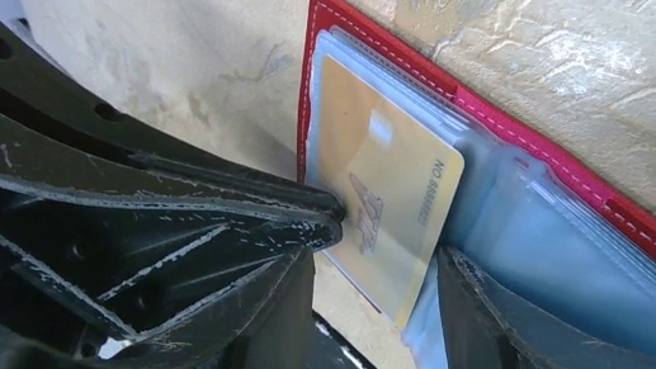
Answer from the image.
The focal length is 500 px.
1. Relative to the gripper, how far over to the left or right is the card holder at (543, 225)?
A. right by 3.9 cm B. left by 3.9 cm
A. right by 3.9 cm
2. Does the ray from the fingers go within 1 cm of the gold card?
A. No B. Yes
A. No
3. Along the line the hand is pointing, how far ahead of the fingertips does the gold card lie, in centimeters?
1.5 cm
